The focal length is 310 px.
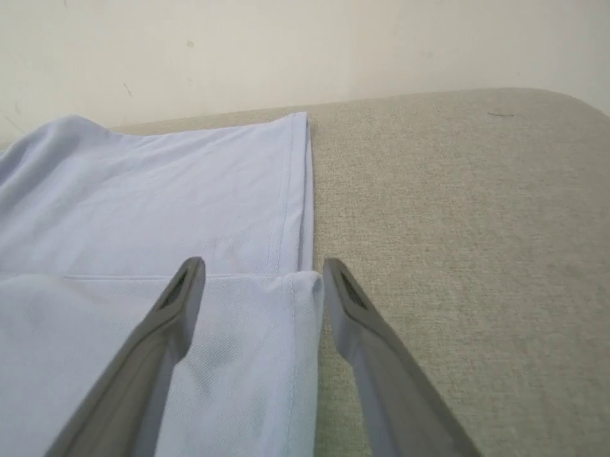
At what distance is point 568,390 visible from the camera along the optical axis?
138 millimetres

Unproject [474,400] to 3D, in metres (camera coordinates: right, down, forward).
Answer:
(0.070, 0.071, 0.136)

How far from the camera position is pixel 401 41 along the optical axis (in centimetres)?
42.9

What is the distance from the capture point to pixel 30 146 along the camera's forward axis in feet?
0.861

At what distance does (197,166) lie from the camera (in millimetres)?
266

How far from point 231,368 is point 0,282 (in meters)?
0.175

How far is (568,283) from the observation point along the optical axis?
0.568ft

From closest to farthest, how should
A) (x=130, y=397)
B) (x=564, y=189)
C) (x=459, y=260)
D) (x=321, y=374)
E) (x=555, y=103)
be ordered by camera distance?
(x=130, y=397)
(x=321, y=374)
(x=459, y=260)
(x=564, y=189)
(x=555, y=103)

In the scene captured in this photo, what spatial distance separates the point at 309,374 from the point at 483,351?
7.9 cm

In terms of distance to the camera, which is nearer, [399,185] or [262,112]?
[399,185]

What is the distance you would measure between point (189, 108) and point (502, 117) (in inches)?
17.07

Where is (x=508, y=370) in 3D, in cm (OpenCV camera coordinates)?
(8.7, 6.1, 14.3)

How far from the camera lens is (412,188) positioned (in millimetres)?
230

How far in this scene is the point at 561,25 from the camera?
41.3 centimetres

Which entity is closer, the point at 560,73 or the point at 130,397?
the point at 130,397

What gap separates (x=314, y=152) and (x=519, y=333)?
18.9cm

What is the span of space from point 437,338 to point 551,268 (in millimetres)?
80

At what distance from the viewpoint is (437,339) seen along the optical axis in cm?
15.3

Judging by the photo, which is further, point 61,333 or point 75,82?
point 75,82

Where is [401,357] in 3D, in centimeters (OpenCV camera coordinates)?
(2.2, 2.9, 7.4)

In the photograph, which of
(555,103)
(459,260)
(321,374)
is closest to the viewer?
(321,374)

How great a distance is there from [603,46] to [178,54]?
0.574 metres

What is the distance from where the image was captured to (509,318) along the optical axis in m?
0.159
